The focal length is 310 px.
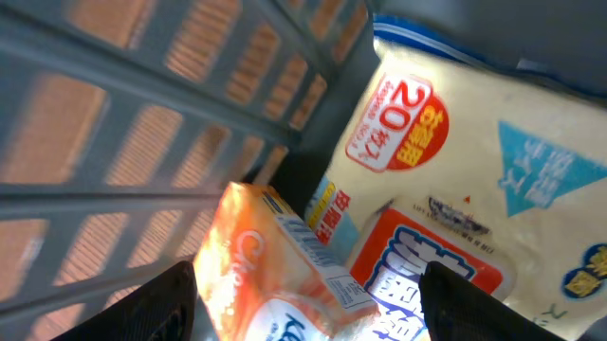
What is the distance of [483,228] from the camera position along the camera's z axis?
101mm

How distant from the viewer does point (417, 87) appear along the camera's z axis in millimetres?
117

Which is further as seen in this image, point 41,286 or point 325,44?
point 325,44

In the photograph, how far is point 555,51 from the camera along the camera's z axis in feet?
0.421

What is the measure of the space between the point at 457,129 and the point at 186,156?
0.093 metres

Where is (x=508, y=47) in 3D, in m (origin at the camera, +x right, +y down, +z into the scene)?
(0.089, -0.054, 0.134)

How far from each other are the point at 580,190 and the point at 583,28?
3.07 inches

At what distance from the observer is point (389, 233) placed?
113 millimetres

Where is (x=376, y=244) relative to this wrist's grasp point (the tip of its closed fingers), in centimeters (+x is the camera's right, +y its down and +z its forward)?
(2.7, -0.6, 2.0)

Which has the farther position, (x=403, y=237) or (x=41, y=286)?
(x=403, y=237)

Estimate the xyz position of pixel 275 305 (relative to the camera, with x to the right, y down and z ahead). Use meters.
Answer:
(-0.010, 0.043, 0.099)

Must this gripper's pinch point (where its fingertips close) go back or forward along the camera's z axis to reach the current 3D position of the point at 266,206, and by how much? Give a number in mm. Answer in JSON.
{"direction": "forward", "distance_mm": 28}

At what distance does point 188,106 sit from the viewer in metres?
0.087

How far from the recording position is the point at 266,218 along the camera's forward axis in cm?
11.7

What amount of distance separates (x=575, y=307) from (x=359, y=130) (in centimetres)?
9.2

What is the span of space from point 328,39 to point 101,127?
0.284 feet

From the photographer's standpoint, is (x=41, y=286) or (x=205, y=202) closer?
(x=41, y=286)

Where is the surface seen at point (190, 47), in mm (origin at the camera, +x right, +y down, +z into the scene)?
(-29, -31, 77)

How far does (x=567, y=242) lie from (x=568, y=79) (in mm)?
73

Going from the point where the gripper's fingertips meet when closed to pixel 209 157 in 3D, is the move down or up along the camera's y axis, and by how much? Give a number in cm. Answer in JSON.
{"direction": "up", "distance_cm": 3.8}

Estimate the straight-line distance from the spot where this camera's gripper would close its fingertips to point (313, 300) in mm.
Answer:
7

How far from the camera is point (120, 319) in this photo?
65 millimetres

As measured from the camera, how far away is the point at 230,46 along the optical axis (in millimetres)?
87

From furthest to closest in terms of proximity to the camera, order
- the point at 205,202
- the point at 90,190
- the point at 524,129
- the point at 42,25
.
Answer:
the point at 205,202
the point at 524,129
the point at 90,190
the point at 42,25

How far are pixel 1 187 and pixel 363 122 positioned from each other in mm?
109

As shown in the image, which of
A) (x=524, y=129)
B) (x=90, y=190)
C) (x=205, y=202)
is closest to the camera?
(x=90, y=190)

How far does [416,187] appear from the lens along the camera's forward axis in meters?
0.111
